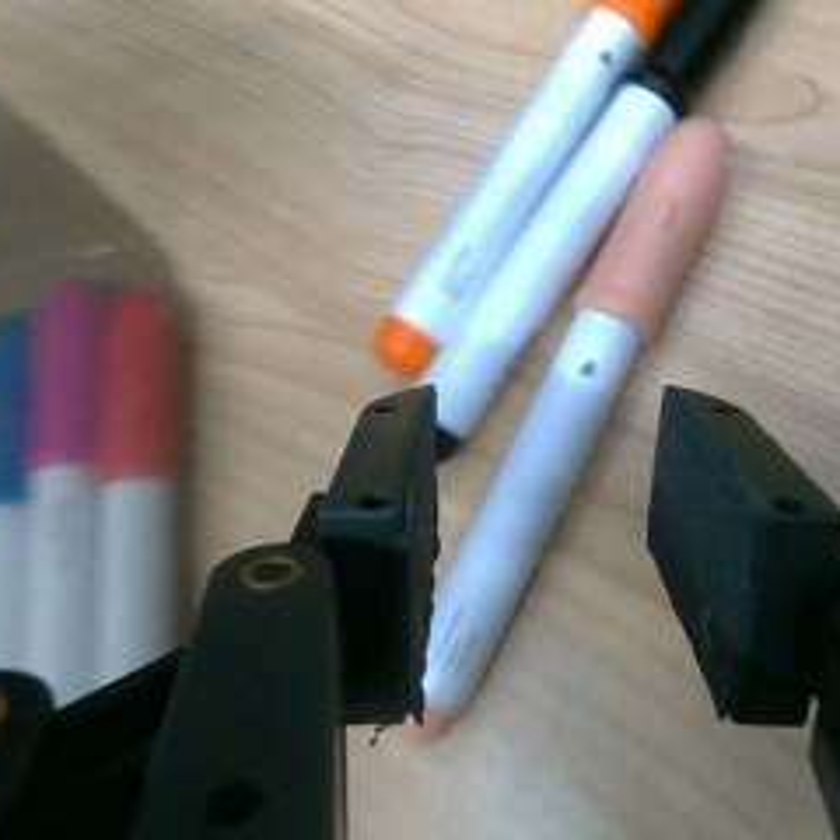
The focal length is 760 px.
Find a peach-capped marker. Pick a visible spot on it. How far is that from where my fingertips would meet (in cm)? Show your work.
Where the fingertips would meet: pixel (531, 463), depth ≈ 11.2 cm
Peach-capped marker: pixel (652, 211), depth ≈ 15.1 cm
Ahead = object depth - fingertip depth = 15.1 - 11.2 = 3.9 cm
Right of the fingertips ≈ 2.7 cm
Down from the fingertips ≈ -4.8 cm
Total distance = √(ahead² + right² + down²) = √(3.9² + 2.7² + (-4.8)²) = 6.7 cm
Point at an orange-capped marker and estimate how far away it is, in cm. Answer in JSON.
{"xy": [512, 180], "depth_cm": 16.2}
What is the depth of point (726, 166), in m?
0.16
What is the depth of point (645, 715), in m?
0.14
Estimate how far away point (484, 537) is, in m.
0.15
